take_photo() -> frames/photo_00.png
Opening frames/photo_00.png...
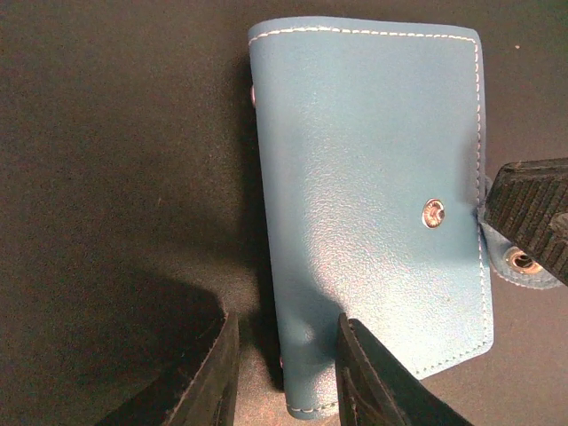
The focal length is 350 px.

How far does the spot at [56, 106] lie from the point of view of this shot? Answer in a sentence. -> The range from the camera to the spot at [56, 106] is 7.8cm.
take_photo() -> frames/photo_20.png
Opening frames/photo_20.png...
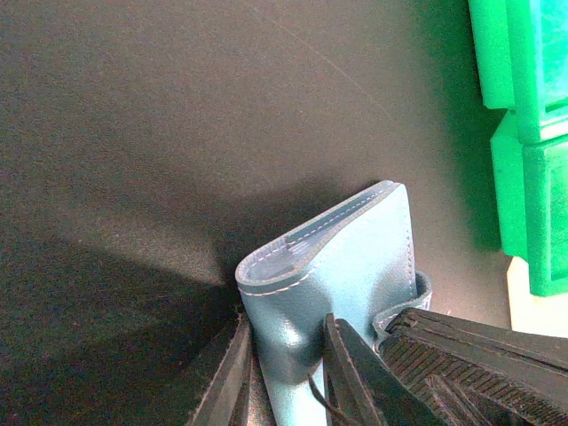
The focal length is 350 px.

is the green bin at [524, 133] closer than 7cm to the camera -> No.
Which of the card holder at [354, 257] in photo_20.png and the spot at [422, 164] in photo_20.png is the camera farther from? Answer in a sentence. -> As for the card holder at [354, 257] in photo_20.png and the spot at [422, 164] in photo_20.png, the farther away is the spot at [422, 164] in photo_20.png.
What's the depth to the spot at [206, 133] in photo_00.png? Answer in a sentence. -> From where the picture was taken, the spot at [206, 133] in photo_00.png is about 9.3cm away.
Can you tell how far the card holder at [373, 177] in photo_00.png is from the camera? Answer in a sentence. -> The z-distance from the camera to the card holder at [373, 177] in photo_00.png is 9.4cm.
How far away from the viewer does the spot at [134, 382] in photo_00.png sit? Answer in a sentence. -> Measured from the camera, the spot at [134, 382] in photo_00.png is 8.9cm away.
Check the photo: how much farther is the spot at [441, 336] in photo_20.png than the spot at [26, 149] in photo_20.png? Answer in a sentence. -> Along the optical axis, the spot at [441, 336] in photo_20.png is offset behind the spot at [26, 149] in photo_20.png by 4.5cm.
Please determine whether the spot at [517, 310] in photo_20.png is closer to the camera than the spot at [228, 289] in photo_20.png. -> No.
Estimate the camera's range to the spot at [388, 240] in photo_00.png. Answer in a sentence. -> From where the picture was taken, the spot at [388, 240] in photo_00.png is about 9.8cm away.
